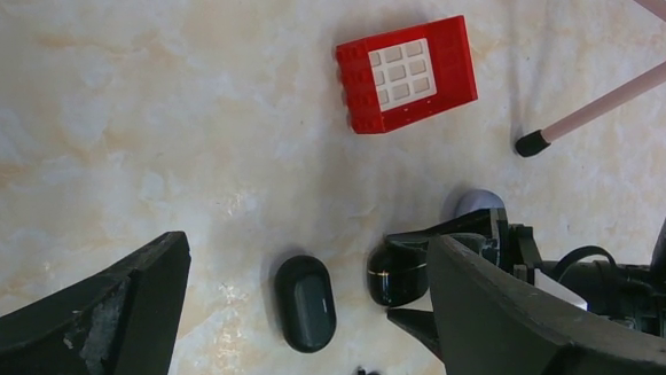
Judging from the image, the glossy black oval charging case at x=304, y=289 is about 0.065 m long.
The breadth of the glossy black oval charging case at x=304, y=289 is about 0.037 m.
